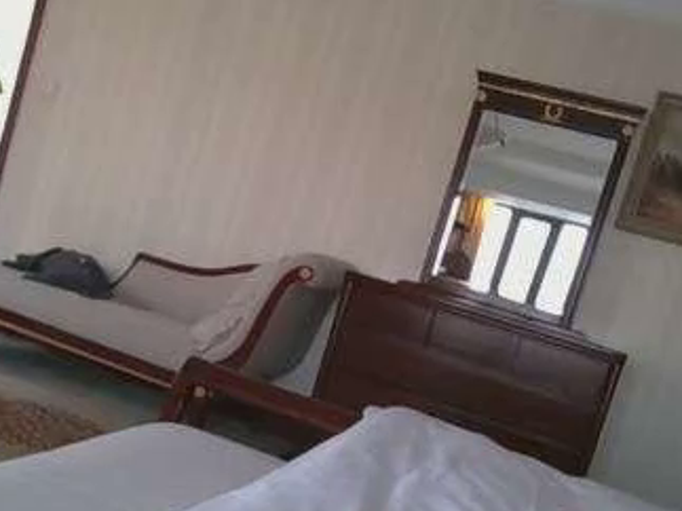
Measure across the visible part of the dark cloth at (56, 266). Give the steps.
Real span: about 47.6 cm
Opposite edges: (18, 255), (111, 283)
Span in the image = sqrt((111 - 18)^2 + (283 - 255)^2) = 97 px
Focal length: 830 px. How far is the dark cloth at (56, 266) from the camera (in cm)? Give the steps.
Distance from the camera = focal length * real span / span in the image = 830 * 47.6 / 97 = 407.3 cm
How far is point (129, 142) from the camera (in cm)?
409.7
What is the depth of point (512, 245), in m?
3.628
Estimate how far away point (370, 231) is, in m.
3.809
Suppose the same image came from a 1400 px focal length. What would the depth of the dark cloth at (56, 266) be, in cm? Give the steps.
Distance from the camera = focal length * real span / span in the image = 1400 * 47.6 / 97 = 687.0 cm
